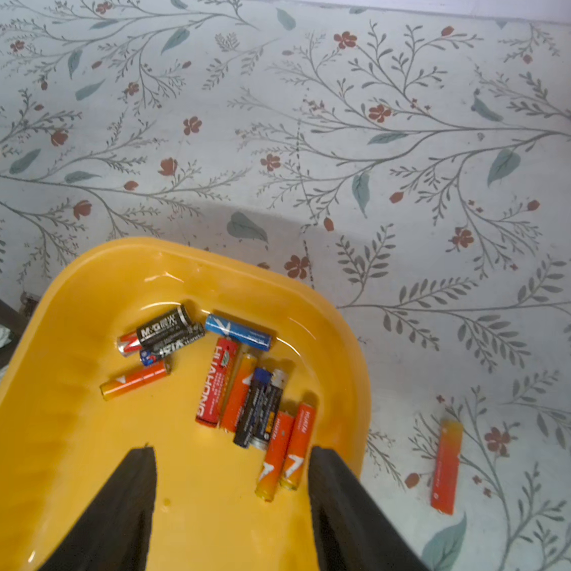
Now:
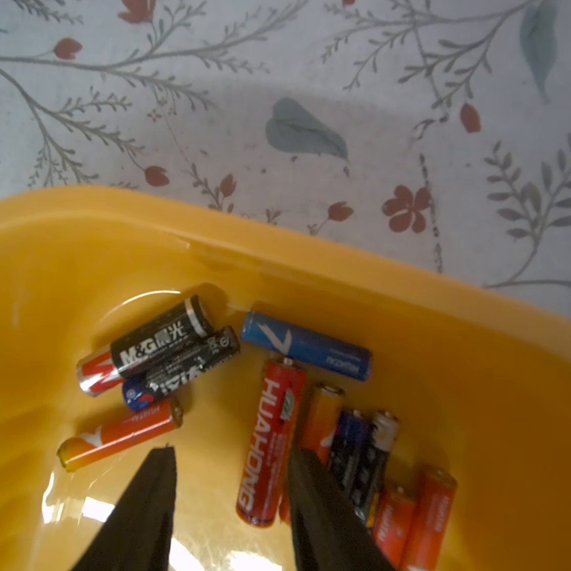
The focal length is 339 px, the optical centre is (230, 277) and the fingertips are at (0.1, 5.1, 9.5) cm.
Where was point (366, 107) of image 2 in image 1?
[277, 217]
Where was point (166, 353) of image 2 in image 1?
[165, 332]
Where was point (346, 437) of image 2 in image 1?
[257, 380]
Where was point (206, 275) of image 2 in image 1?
[190, 292]
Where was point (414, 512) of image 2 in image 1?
[292, 422]
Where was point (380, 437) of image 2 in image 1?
[274, 379]
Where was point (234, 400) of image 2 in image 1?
[199, 361]
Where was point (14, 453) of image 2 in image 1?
[77, 384]
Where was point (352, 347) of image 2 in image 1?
[261, 332]
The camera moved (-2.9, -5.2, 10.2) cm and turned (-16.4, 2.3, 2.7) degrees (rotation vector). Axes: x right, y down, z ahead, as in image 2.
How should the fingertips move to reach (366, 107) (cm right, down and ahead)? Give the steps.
Same point in image 1: (277, 217)
Lens distortion: small
Without the rotation = (277, 217) rotated by (16.4, -2.3, -2.7) degrees = (262, 107)
Shift in x = 262 - 366 = -104 px
Pixels from centre = 262 - 230 = 32 px
Depth = (focal length · move right - pixels from centre · move ahead) / shift = (339 · (-2.9) - 32 · 10.2) / (-104) = (-983.1 - 326.4) / (-104) = -1309.5 / (-104) = 12.6 cm
Right of the camera ≈ 5.1 cm
Down from the camera ≈ -5.9 cm
Offset = (right, down, depth) - fingertips = (5.1, -5.9, 12.6) - (0.1, 5.1, 9.5) = (5.0, -11.0, 3.1) cm
Would closing now pinch that exact spot? no
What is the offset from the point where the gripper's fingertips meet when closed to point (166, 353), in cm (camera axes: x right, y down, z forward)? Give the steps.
Same point in image 1: (165, 332)
Lens distortion: small
Without the rotation = (165, 332) rotated by (16.4, -2.3, -2.7) degrees = (152, 238)
Shift in y = 238 - 353 = -115 px
Pixels from centre = 238 - 277 = -39 px
Depth = (focal length · move down - pixels from centre · move ahead) / shift = (339 · (-5.2) - (-39) · 10.2) / (-115) = (-1762.8 - (-397.8)) / (-115) = -1365 / (-115) = 11.9 cm
Right of the camera = (x - centre x) · depth / focal length = (166 - 230) · 11.9 / 339 = -2.2 cm
Down from the camera = (y - centre y) · depth / focal length = (353 - 277) · 11.9 / 339 = 2.7 cm
Offset = (right, down, depth) - fingertips = (-2.2, 2.7, 11.9) - (0.1, 5.1, 9.5) = (-2.3, -2.4, 2.4) cm
Would closing now pinch that exact spot? no
